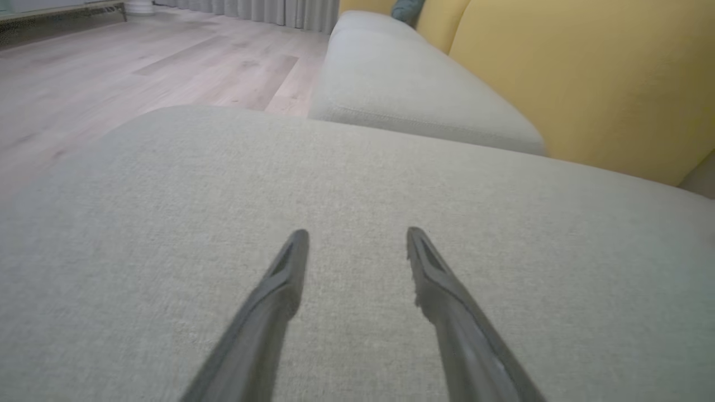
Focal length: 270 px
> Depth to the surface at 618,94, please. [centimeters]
Approx. 52.2 centimeters.
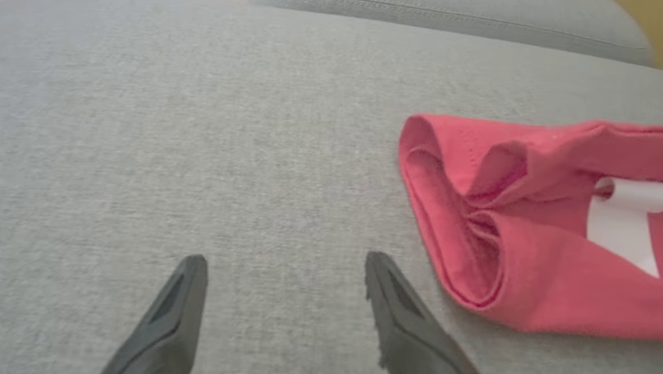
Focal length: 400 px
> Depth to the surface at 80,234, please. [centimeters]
Approx. 13.9 centimeters.
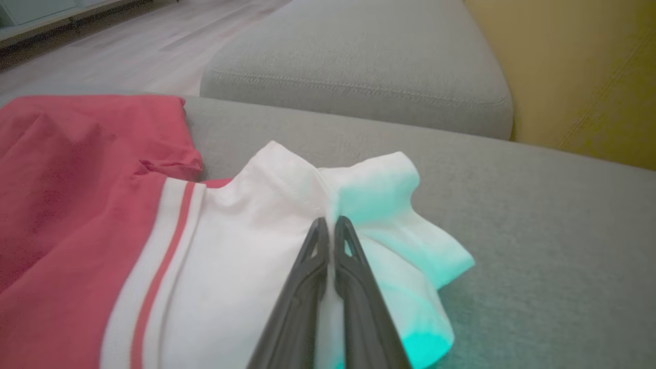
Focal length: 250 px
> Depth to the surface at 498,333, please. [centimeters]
Approx. 11.2 centimeters.
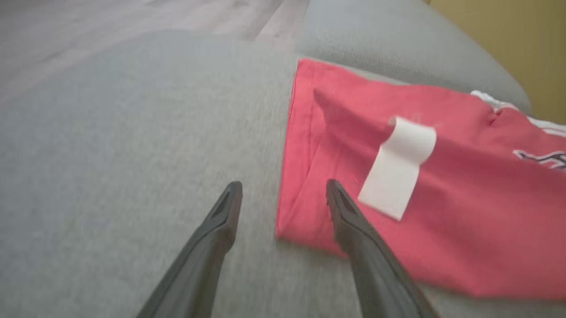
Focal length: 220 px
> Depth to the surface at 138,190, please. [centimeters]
Approx. 11.6 centimeters.
